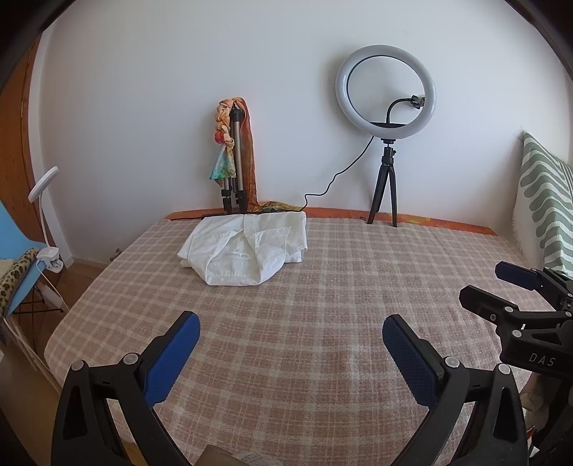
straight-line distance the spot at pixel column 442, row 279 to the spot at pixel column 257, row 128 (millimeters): 576
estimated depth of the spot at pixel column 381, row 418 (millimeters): 168
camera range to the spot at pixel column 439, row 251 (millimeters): 430
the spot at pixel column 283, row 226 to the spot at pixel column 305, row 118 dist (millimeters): 308
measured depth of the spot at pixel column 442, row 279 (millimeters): 350
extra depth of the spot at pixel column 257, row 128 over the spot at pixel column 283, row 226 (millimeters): 86
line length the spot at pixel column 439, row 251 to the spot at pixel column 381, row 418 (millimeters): 402
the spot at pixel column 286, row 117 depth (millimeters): 513
